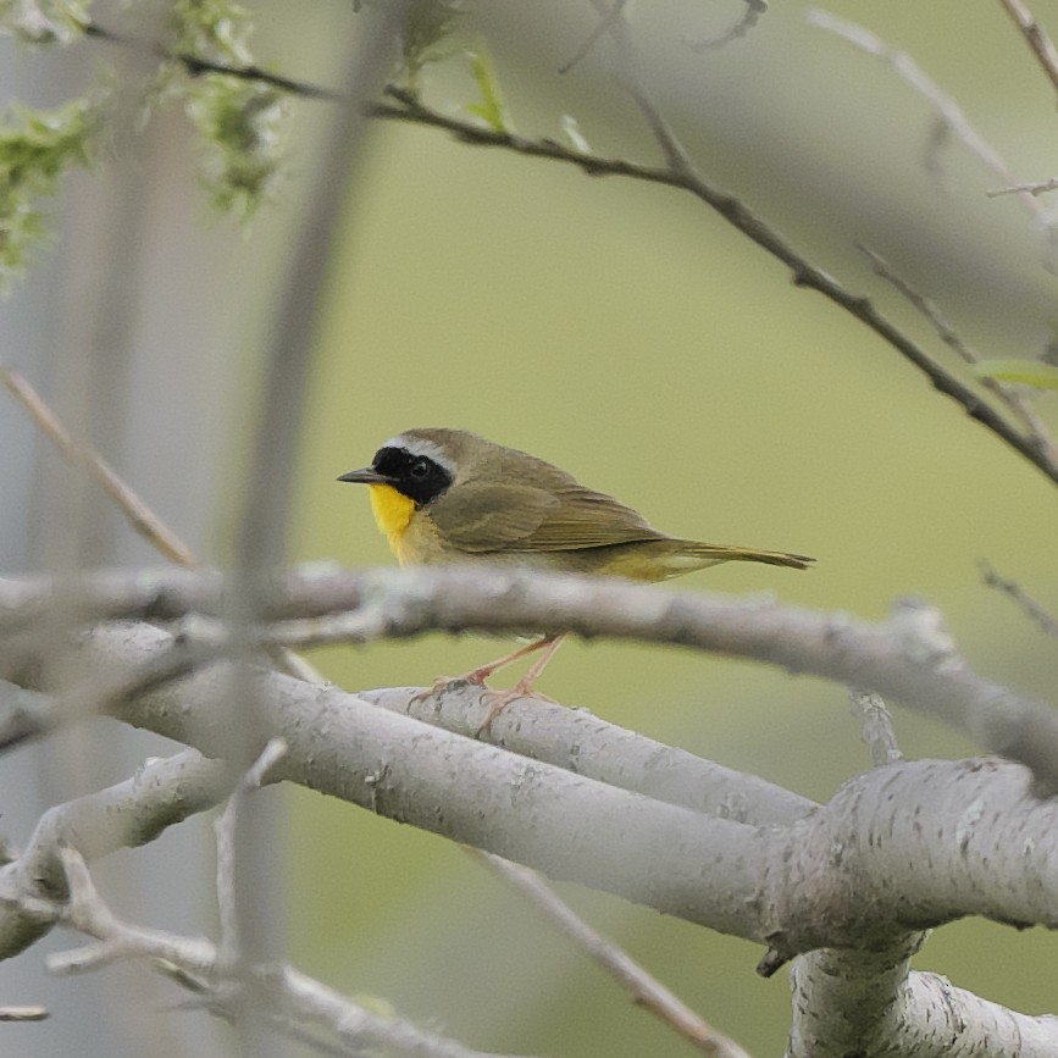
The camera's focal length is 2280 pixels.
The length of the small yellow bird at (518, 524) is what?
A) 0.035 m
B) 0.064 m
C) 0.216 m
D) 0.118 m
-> D
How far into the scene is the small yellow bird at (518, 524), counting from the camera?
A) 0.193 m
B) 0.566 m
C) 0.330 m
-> B
